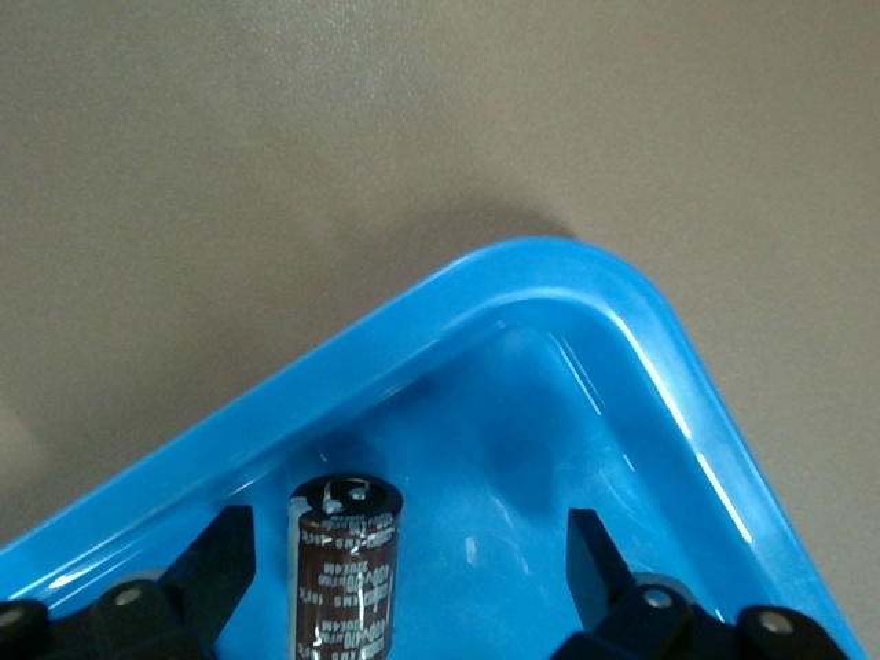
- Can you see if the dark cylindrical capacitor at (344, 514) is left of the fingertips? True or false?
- true
